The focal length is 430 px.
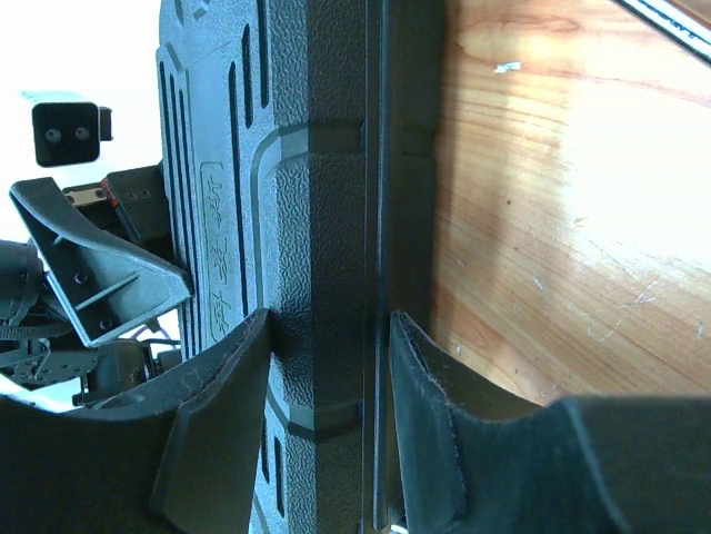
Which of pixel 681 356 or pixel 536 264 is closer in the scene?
pixel 681 356

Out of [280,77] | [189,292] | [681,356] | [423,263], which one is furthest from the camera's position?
[189,292]

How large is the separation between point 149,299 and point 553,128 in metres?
0.204

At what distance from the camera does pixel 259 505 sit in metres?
0.171

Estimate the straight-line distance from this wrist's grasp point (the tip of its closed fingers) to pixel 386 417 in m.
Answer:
0.039

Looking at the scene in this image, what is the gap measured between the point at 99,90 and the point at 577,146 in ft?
2.220

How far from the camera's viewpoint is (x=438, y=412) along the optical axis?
0.245ft

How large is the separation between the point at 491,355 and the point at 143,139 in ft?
2.179

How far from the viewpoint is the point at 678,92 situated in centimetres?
9.4

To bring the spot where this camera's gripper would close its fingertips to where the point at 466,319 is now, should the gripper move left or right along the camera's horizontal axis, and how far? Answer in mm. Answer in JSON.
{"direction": "right", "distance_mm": 48}

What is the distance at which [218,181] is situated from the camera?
0.172m

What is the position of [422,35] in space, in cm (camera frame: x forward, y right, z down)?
(14.1, 2.3, -7.5)

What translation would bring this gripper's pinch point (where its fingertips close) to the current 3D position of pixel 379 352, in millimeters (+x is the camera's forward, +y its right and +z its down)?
(-6, 15, 10)

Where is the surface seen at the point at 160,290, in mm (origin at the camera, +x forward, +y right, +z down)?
(224, -100, 14)

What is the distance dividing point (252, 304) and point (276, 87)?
0.245ft

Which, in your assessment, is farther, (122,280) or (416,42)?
(122,280)

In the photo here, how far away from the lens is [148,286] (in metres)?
0.226

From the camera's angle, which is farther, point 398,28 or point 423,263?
point 423,263

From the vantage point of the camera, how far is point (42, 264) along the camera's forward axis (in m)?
0.302

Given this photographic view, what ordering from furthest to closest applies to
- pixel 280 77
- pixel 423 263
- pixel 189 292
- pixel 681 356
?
pixel 189 292, pixel 423 263, pixel 280 77, pixel 681 356

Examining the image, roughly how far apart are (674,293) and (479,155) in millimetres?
70

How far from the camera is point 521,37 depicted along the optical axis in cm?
12.5

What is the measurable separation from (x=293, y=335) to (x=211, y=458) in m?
0.056

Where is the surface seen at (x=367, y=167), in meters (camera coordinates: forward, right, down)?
(0.127, 0.004, -0.028)

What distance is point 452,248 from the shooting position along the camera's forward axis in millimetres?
160

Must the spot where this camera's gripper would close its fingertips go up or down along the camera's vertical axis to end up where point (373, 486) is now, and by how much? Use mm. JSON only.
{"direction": "down", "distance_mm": 62}

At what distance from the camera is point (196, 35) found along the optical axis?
171 mm
